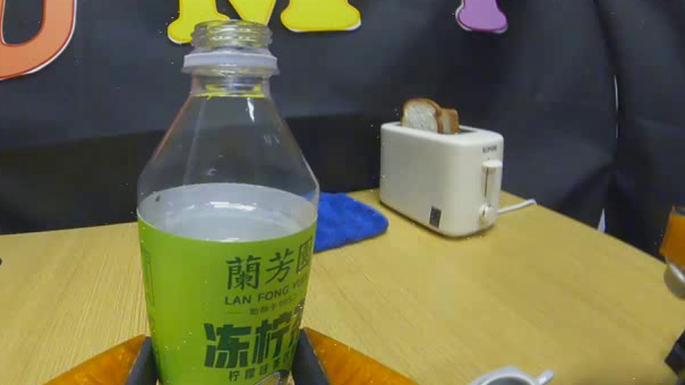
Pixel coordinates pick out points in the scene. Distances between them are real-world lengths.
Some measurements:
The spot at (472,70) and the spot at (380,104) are 0.236m apart.
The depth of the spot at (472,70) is 0.675m.
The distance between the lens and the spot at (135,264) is 0.391m.
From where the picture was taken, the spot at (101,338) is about 0.253m away.
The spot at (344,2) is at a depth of 0.556m.
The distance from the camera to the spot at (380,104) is 0.627m.
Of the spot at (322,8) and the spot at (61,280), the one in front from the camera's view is the spot at (61,280).
